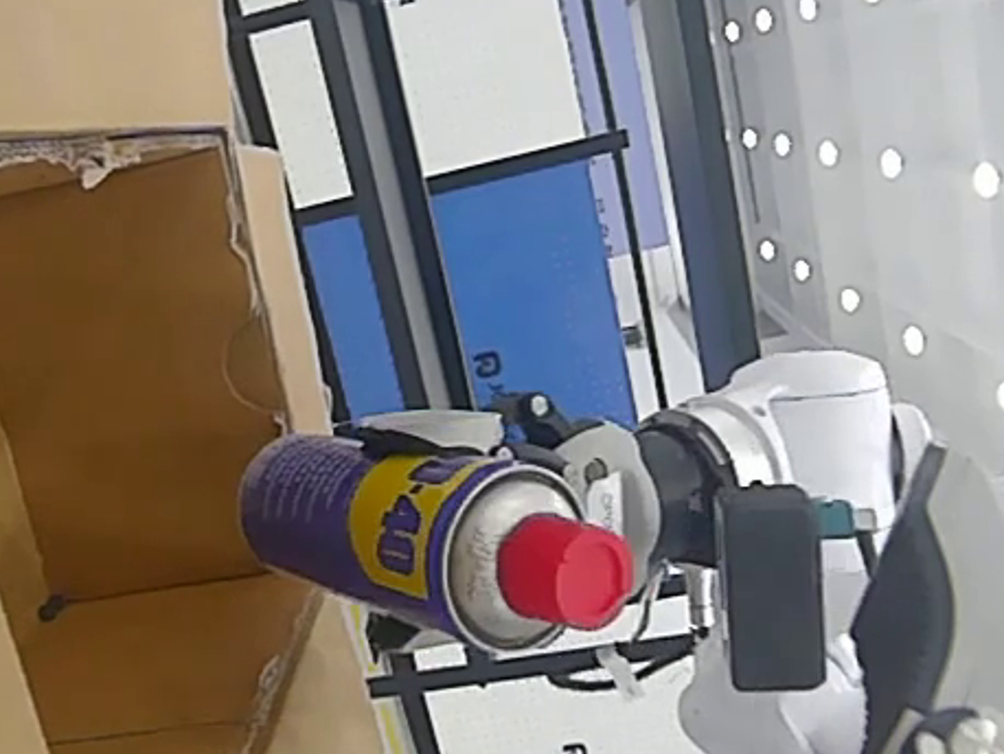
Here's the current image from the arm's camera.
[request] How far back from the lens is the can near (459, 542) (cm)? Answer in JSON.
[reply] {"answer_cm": 33.8}
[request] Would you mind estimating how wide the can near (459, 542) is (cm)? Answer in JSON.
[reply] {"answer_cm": 6.0}
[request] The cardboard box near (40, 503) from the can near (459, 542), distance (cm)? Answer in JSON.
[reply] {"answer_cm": 30.3}
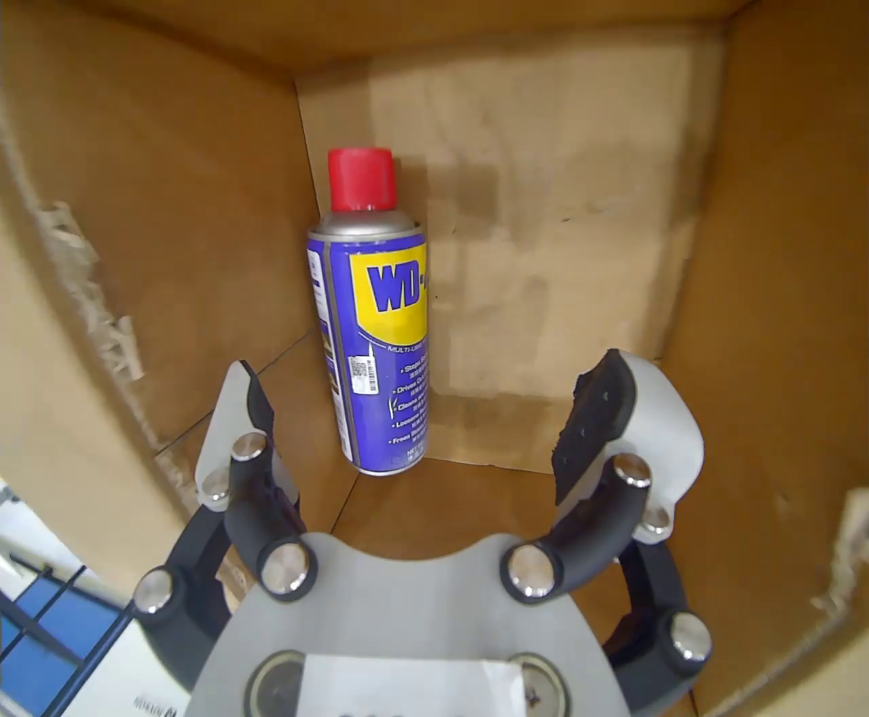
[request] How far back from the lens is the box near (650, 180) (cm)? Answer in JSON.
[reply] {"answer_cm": 16.4}
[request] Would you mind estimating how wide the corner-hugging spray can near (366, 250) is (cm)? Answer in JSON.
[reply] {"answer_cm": 5.9}
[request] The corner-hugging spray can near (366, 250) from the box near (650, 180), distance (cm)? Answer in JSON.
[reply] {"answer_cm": 15.3}
